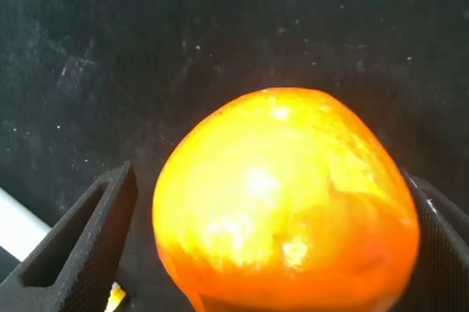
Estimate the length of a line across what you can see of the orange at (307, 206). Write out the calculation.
Physical size ≈ 6.0 cm
Edge pixels: (189, 297), (383, 149)
Size in the image = √((383 - 189)² + (297 - 149)²) = 244 px
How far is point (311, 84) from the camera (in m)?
0.13
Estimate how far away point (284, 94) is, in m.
0.09
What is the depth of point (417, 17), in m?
0.12
